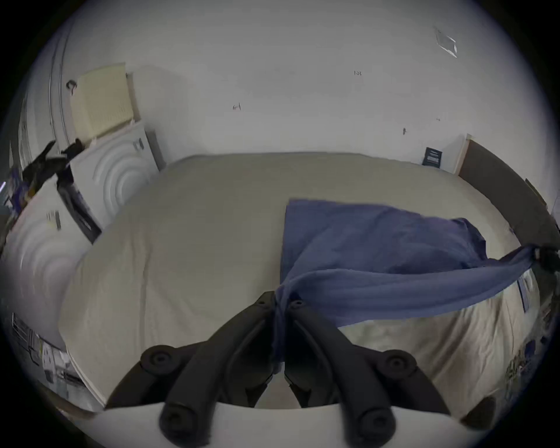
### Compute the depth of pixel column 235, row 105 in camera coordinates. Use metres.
About 0.728 m.

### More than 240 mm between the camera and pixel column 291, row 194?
Yes.

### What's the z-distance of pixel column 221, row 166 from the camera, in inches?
About 27.8 in.

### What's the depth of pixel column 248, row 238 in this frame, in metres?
About 0.368 m.

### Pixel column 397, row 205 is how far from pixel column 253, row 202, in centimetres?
About 45.7 cm.

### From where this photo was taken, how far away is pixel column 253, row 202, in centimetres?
About 47.4 cm.

